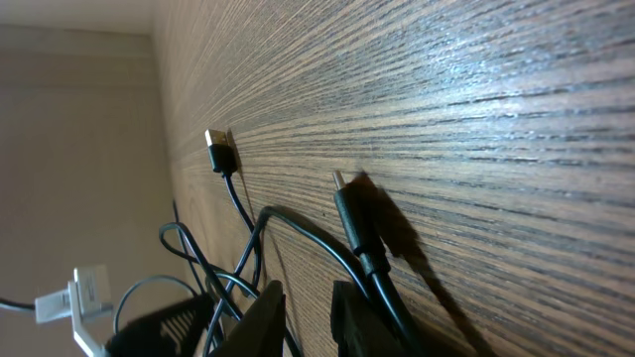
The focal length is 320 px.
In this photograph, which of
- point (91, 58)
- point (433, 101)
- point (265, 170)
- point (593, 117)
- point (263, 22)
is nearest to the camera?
point (593, 117)

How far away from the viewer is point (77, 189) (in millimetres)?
621

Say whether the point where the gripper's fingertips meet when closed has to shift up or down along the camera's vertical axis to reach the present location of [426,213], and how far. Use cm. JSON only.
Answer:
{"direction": "up", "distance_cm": 2.7}

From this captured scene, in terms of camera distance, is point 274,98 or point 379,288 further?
point 274,98

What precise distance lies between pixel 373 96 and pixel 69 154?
732 millimetres

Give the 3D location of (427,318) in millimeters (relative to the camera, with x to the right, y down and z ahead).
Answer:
(25, 31, 70)

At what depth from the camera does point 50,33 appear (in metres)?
0.604

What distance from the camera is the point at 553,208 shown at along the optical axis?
0.045 m

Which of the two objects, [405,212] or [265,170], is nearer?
[405,212]

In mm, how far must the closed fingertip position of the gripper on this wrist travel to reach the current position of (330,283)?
12

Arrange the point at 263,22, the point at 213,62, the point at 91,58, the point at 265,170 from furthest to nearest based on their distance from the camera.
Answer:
the point at 91,58
the point at 213,62
the point at 265,170
the point at 263,22

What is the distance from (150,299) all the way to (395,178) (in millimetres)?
722

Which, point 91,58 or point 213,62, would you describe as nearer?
point 213,62

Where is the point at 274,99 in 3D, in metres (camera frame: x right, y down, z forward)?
(-0.016, -0.030, 0.125)

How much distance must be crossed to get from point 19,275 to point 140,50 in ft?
1.603

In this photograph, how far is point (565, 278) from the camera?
0.045 meters

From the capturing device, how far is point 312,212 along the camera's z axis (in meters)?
0.111

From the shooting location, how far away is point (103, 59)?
0.646 m

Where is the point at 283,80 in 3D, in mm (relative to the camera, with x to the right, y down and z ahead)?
(-11, -35, 116)

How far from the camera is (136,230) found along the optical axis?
66.4 cm

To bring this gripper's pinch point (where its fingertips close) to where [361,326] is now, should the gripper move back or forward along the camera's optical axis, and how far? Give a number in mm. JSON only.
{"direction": "back", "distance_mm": 29}

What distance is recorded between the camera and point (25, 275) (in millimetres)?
585

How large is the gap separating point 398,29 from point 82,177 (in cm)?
73.3

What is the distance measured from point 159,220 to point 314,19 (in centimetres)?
69.2

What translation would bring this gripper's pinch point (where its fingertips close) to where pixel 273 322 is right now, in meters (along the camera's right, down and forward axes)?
(-0.009, -0.002, -0.022)

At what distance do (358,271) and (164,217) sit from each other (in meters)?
0.694

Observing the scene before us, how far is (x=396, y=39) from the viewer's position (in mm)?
66
